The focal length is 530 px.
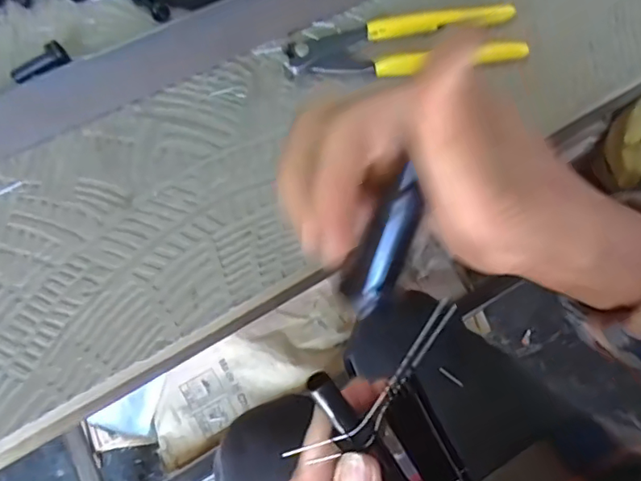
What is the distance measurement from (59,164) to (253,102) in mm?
131

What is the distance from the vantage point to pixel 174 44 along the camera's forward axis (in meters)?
0.391

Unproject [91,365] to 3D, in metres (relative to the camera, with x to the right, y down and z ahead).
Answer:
(-0.124, 0.069, 0.304)

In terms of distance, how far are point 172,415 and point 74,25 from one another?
2.373 ft

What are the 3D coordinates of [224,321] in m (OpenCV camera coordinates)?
(-0.054, 0.046, 0.310)

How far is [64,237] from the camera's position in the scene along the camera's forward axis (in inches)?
13.42

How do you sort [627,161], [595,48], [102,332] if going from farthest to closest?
[627,161] → [595,48] → [102,332]

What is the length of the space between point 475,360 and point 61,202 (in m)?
0.384

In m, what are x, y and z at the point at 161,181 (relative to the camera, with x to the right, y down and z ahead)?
(-0.100, -0.037, 0.352)

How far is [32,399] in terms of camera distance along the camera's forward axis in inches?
11.76

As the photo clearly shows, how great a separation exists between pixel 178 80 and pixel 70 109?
0.073m

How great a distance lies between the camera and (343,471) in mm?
206

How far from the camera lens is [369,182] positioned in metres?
0.188

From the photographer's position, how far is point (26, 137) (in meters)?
0.372

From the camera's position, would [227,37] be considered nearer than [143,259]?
No

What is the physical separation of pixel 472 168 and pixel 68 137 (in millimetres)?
303

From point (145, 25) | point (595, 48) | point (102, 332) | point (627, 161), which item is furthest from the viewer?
point (627, 161)

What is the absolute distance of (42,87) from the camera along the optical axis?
0.383 m

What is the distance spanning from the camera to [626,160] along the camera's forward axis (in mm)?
1020

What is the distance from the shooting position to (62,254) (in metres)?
0.337

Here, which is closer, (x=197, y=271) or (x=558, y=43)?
(x=197, y=271)

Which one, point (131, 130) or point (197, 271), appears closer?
point (197, 271)

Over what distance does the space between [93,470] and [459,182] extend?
95.8 centimetres
